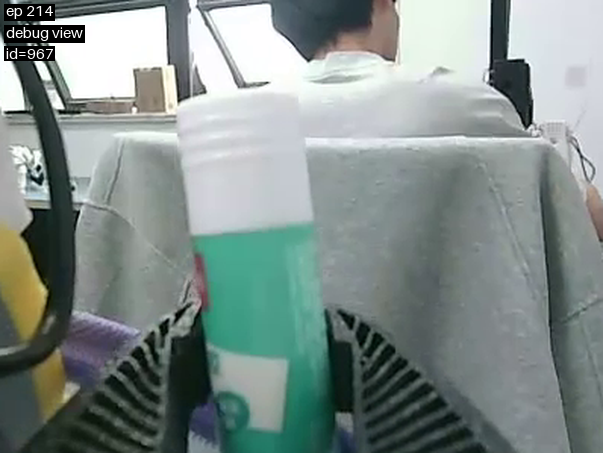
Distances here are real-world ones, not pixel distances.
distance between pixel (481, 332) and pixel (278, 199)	467 mm.
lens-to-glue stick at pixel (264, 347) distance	114 mm.
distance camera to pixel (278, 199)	115 mm.
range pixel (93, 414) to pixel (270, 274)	34 mm.
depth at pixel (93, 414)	97 mm.
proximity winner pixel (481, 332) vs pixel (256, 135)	Pixel (256, 135).
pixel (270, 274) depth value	114 mm.
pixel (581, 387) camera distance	543 mm.
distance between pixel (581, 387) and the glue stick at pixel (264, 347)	499 mm.
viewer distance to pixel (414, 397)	100 mm.
